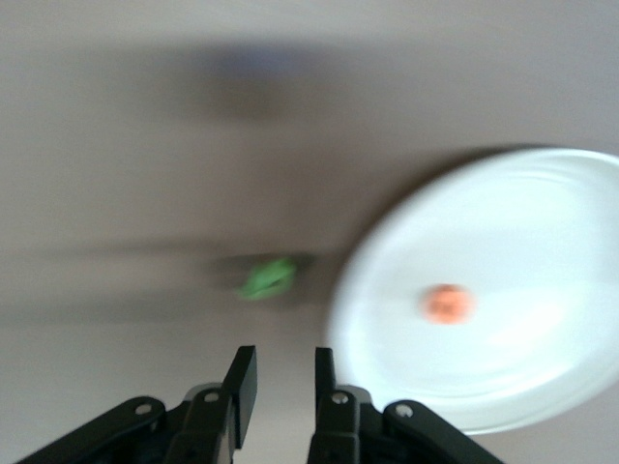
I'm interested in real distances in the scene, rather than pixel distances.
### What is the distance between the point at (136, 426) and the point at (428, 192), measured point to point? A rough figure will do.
16 cm

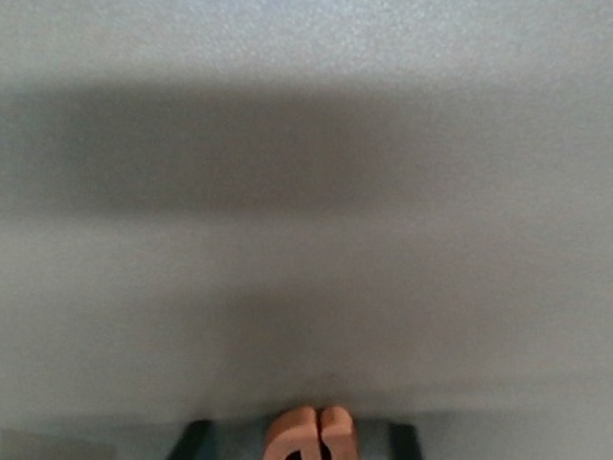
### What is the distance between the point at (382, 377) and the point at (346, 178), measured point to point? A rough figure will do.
5 cm

